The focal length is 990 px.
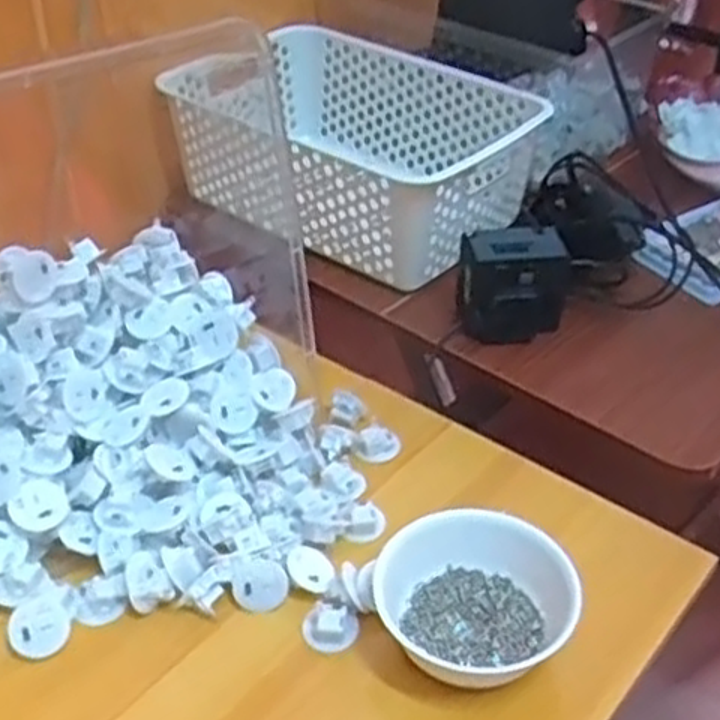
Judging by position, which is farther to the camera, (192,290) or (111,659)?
(192,290)

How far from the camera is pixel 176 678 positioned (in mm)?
551

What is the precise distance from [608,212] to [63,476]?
0.46 m

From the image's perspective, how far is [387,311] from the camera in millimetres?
811

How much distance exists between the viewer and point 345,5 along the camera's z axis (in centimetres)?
100.2

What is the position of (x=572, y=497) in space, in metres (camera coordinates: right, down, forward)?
(0.149, 0.096, 0.682)

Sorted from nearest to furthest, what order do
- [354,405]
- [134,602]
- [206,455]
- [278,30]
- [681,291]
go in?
1. [134,602]
2. [206,455]
3. [354,405]
4. [681,291]
5. [278,30]

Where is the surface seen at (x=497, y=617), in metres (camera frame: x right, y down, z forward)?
(0.082, 0.154, 0.581)

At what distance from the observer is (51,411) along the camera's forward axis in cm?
62.9

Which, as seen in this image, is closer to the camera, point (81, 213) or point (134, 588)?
point (134, 588)

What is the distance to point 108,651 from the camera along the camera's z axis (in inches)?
23.15

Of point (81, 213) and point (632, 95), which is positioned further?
point (632, 95)

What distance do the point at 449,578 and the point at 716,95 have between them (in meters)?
0.69

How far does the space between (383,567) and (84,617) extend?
181 mm

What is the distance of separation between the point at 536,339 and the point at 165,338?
286 millimetres

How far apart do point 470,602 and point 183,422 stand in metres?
0.22

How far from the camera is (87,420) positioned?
2.105ft

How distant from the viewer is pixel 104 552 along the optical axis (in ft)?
1.98

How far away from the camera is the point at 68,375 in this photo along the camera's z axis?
647 millimetres

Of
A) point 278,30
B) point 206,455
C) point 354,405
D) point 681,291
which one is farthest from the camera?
point 278,30

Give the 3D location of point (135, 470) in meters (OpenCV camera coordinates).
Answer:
(-0.141, 0.070, 0.627)

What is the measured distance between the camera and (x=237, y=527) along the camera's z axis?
24.51 inches

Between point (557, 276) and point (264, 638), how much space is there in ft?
1.15
